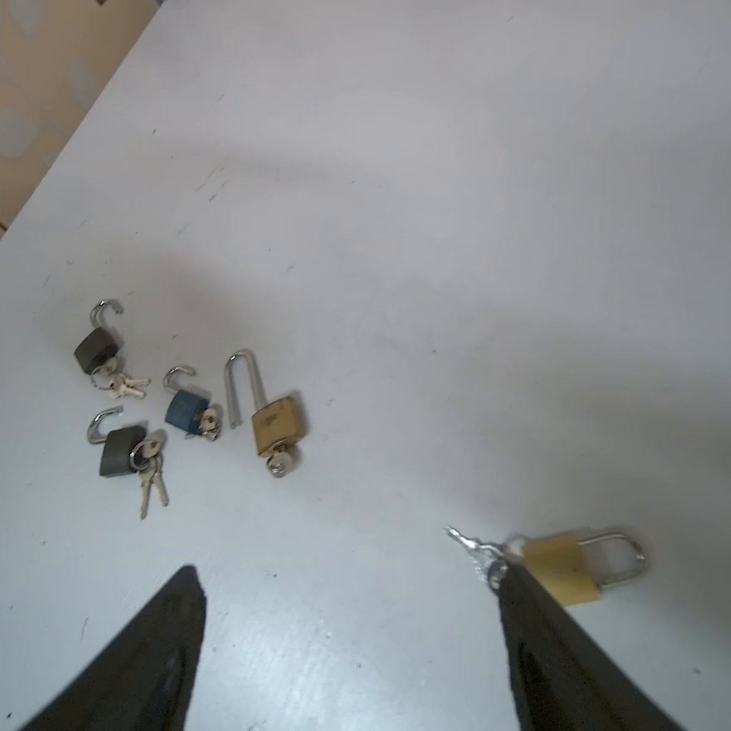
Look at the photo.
Put a dot at the midpoint of the dark padlock at [95, 351] and the brass padlock at [278, 424]: is the brass padlock at [278, 424] to the dot's left or right?
(a) left
(b) right

b

Seen through the front of a slide of this image, which side holds the small blue padlock at [193, 415], right or left?
(a) right
(b) left

b

To crop this photo so the dark padlock at [95, 351] is cut out but the brass padlock at [278, 424] stays in, which side should be trimmed: left or right?
(a) left
(b) right

a

For 'the gripper does not have the small blue padlock at [193, 415] on its ___ side' to be accurate in the camera view, which word goes in the blank, right or left?
(a) right
(b) left

a

